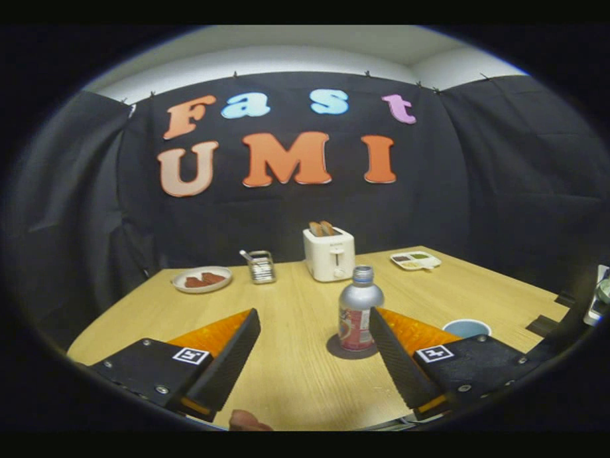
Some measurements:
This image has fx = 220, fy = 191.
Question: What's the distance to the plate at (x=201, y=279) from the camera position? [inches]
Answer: 25.1 inches

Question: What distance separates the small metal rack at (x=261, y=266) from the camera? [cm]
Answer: 60.9 centimeters

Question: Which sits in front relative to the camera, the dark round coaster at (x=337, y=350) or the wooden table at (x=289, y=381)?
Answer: the wooden table

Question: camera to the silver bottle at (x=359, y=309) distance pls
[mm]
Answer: 266 millimeters

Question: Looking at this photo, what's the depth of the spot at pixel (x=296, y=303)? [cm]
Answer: 48.4 centimeters

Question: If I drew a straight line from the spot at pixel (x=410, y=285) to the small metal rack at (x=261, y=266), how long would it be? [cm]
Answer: 42.4 centimeters

